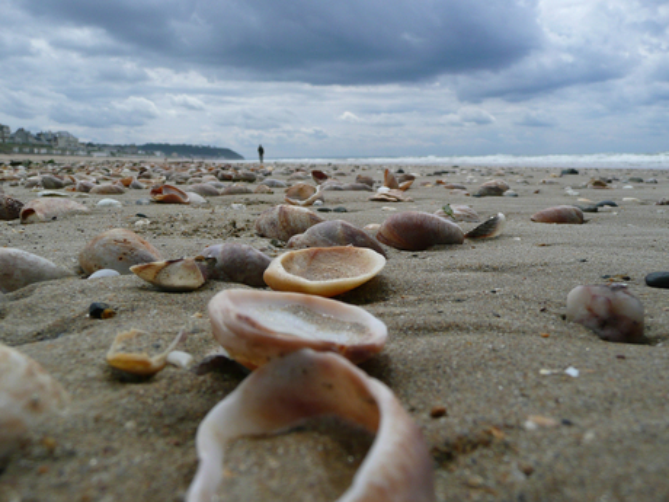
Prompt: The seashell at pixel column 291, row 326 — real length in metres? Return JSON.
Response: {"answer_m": 0.039}

